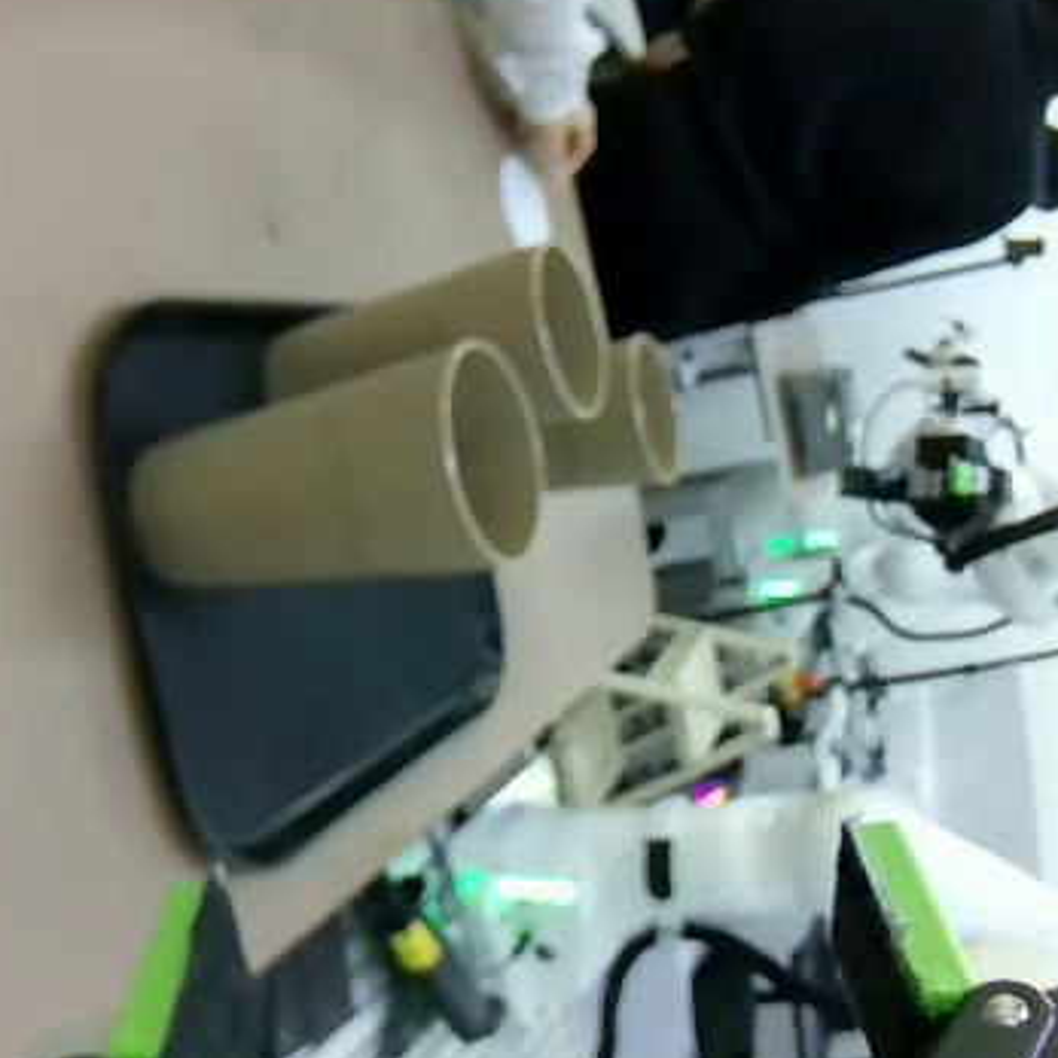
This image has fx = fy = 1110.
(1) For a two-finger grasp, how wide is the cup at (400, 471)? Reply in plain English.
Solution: Best guess: 0.073m.
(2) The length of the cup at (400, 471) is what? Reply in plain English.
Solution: Around 0.173m, longest side.
